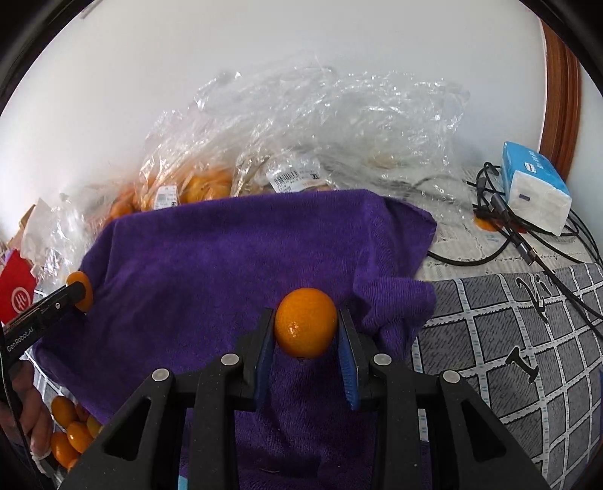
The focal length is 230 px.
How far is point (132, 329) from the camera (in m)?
0.152
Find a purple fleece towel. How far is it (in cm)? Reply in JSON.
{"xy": [183, 279], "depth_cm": 18.4}
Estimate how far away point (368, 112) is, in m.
0.207
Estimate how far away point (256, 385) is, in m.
0.067
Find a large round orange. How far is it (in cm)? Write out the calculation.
Position in the image: (306, 315)
Edges: (274, 323), (337, 323)
Apparent size = 337 - 274 = 63 px
True size ~ 2.9 cm
Distance from the camera = focal length * true size / apparent size = 230 * 2.9 / 63 = 10.6 cm
